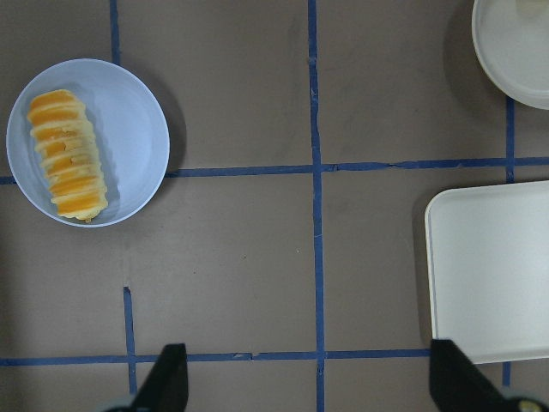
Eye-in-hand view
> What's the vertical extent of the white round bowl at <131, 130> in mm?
23 millimetres
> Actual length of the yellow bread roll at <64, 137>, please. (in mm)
156 millimetres
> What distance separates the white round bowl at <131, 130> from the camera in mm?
496 millimetres
